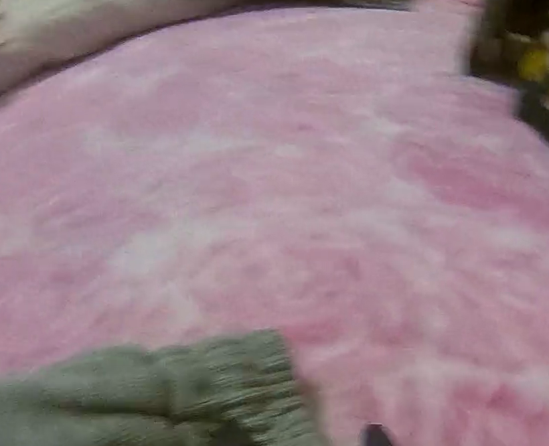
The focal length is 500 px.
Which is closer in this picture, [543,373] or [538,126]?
[543,373]

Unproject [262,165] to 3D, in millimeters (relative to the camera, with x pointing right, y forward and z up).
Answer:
(-9, 347, 40)

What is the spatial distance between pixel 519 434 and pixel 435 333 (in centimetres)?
6.0

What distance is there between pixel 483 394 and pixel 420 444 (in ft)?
0.109

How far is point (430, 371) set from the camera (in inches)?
7.35

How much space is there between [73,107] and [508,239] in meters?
0.470

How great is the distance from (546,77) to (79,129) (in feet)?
1.374

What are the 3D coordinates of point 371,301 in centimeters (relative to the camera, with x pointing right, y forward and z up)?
(4.5, 22.5, -3.6)

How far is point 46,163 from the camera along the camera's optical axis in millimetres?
426

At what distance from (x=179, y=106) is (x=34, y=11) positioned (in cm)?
34.5

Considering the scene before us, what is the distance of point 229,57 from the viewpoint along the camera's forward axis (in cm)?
55.0

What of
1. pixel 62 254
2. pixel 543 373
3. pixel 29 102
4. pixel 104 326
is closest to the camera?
pixel 543 373

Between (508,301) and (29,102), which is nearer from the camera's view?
(508,301)

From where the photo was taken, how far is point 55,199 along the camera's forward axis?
14.58 inches

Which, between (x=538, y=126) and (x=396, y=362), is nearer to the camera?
(x=396, y=362)

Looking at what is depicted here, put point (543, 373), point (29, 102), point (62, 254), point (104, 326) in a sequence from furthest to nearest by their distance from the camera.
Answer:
point (29, 102)
point (62, 254)
point (104, 326)
point (543, 373)

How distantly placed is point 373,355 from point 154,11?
2.079ft

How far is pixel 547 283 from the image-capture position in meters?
0.213

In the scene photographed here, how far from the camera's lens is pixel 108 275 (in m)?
0.281

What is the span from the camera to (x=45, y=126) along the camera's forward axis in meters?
0.500

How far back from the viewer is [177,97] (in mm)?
483

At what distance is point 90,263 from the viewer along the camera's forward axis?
0.969 ft

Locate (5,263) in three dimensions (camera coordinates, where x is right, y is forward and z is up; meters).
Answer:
(-0.191, 0.316, -0.021)
